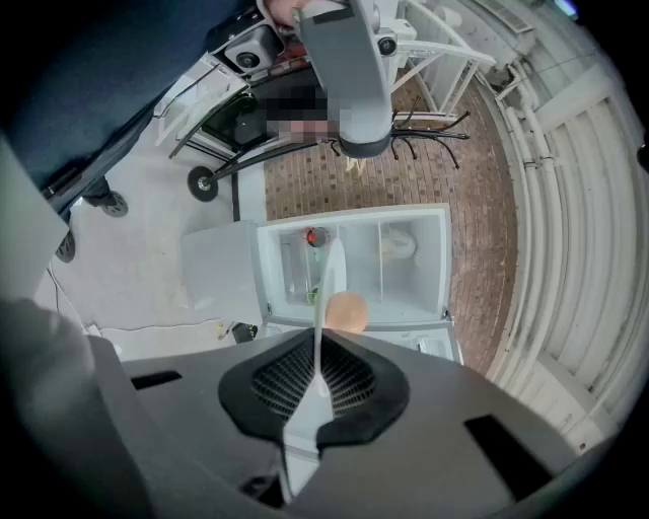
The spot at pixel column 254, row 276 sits 663 mm from the camera.
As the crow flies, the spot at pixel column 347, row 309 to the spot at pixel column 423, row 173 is 1268 mm.
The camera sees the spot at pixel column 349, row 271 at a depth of 1047 mm.
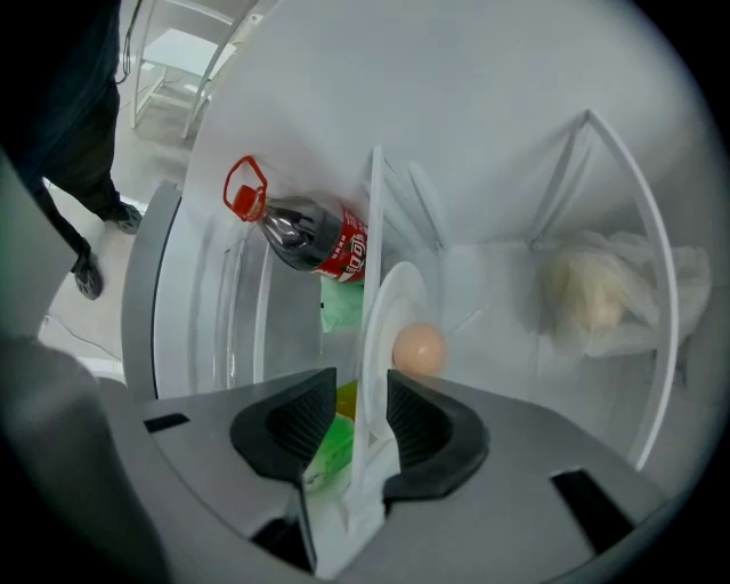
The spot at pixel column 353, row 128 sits 119 mm from the camera.
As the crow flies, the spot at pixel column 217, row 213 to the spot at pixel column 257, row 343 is 234 mm.
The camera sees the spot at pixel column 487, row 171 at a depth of 144 mm.
